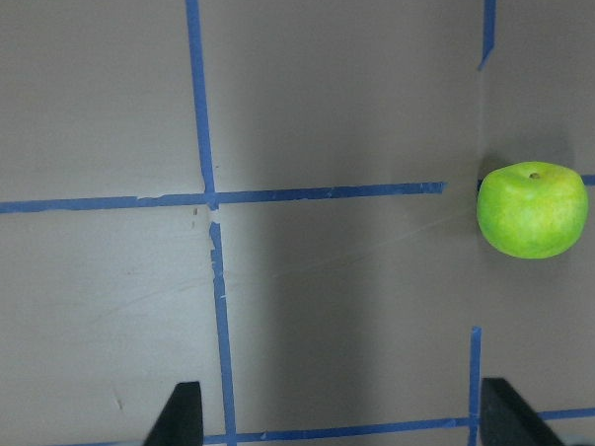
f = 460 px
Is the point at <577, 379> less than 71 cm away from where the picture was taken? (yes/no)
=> Yes.
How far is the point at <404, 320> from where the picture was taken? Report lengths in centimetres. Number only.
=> 42.8
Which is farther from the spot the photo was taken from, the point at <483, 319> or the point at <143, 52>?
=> point at <483, 319>
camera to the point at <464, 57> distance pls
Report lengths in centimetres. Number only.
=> 38.3
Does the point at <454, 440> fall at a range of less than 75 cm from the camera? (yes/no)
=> Yes.
